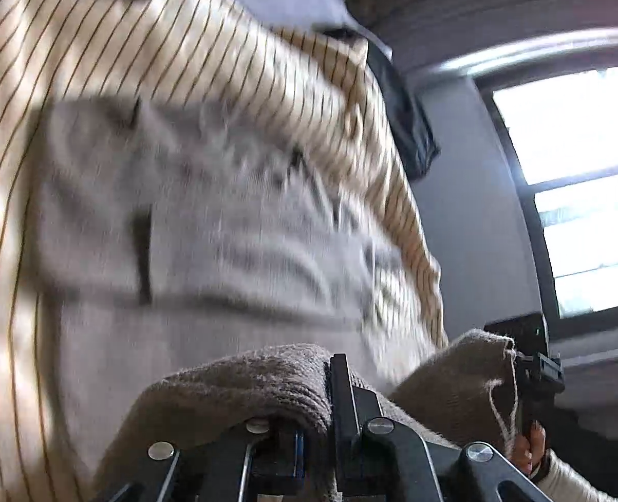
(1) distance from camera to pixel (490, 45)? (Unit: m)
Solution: 1.104 meters
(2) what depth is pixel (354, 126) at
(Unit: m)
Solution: 0.500 meters
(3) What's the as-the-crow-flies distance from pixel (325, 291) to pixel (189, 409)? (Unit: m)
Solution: 0.349 meters
